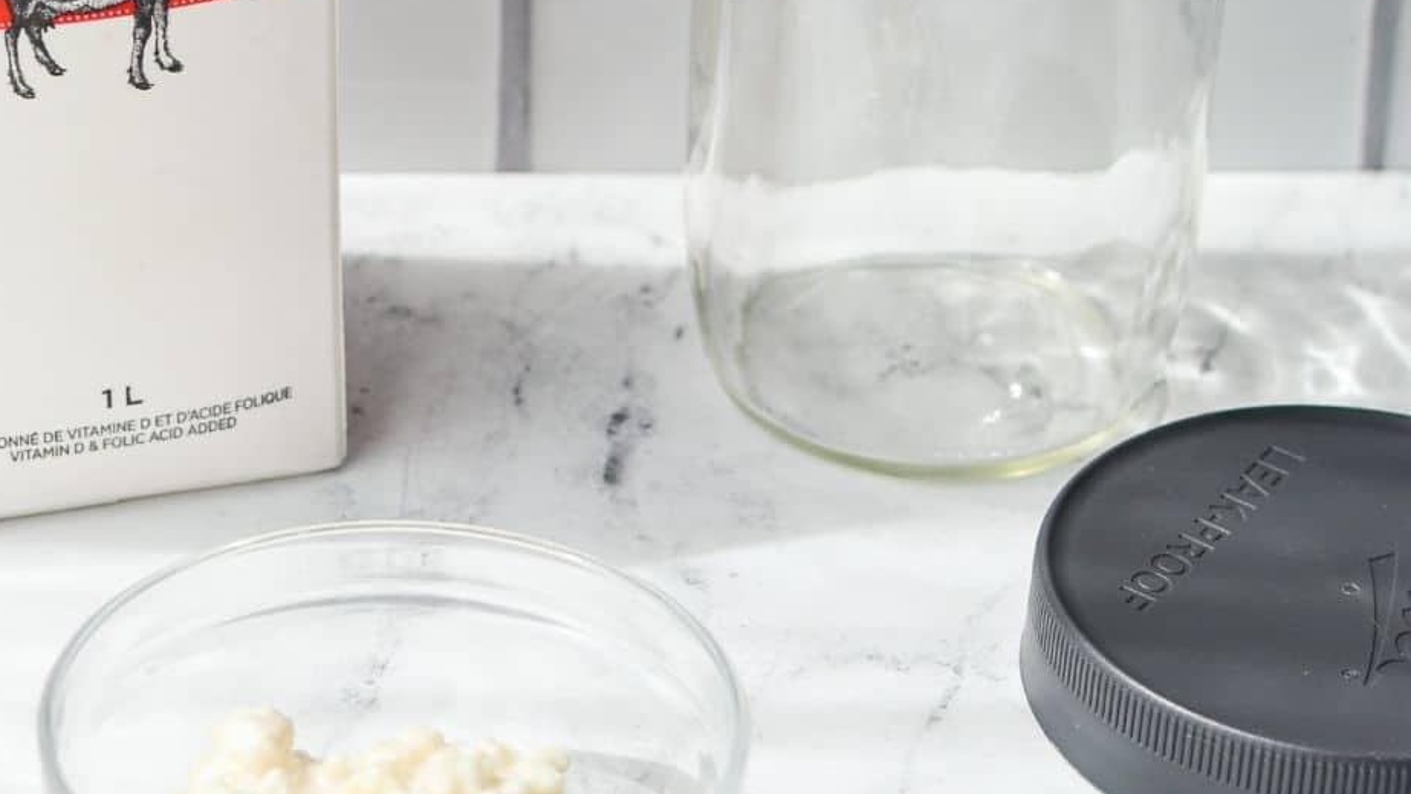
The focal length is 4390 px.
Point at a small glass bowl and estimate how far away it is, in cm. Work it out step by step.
Position in the image: (370, 686)
Edge pixels: (40, 735), (743, 751)
Apparent span = sqrt((743 - 40)^2 + (751 - 735)^2) = 703 px
Physical span: about 9.6 cm
Depth = focal length * physical span / apparent span = 4390 * 9.6 / 703 = 59.9 cm
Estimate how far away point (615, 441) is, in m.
0.667
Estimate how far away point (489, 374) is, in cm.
68.5
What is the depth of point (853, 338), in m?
0.691
